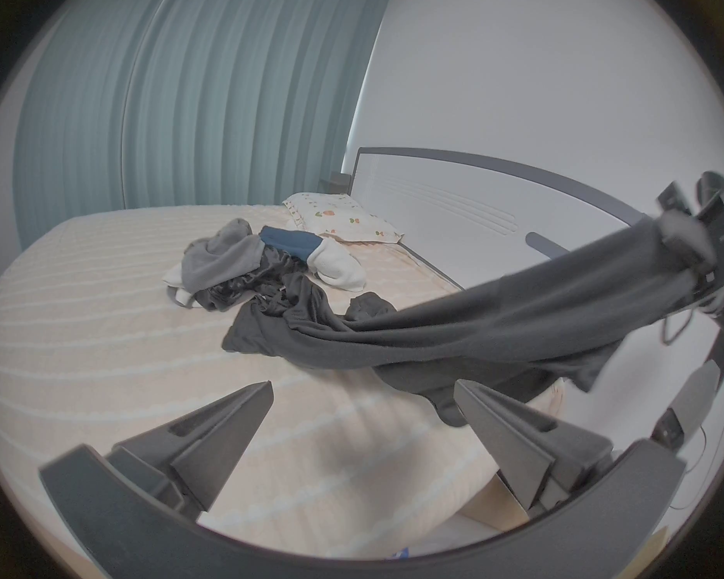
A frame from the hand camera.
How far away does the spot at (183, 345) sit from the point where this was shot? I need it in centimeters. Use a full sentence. The z-distance from the camera to the spot at (183, 345) is 27 cm.
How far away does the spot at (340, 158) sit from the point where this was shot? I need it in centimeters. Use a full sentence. The z-distance from the camera to the spot at (340, 158) is 147 cm.
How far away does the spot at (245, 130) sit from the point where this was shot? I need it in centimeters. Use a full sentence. The z-distance from the camera to the spot at (245, 130) is 103 cm.
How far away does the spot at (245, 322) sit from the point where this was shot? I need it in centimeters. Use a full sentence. The z-distance from the camera to the spot at (245, 322) is 34 cm.
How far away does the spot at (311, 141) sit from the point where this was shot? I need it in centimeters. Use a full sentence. The z-distance from the camera to the spot at (311, 141) is 130 cm.
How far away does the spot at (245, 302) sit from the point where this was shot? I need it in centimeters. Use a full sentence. The z-distance from the camera to the spot at (245, 302) is 40 cm.
